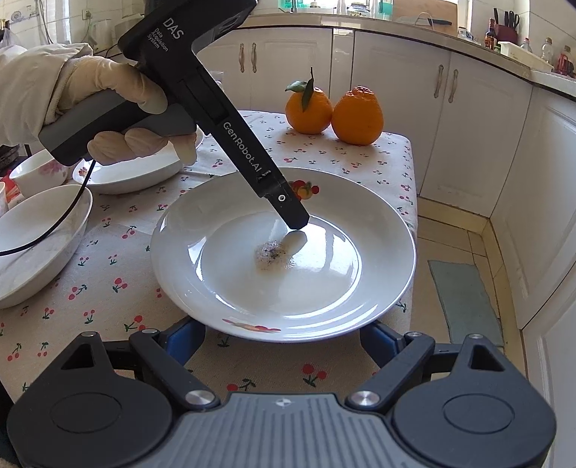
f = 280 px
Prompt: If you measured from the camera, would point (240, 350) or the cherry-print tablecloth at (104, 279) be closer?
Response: Point (240, 350).

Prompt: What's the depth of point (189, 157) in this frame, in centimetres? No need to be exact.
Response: 20 cm.

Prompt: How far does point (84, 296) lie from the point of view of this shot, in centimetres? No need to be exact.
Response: 17 cm.

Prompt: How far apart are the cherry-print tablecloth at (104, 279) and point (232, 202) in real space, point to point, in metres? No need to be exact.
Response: 0.12 m.

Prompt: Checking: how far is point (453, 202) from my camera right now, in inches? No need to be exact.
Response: 44 in.

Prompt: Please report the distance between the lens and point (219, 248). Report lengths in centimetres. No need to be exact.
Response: 18 cm.

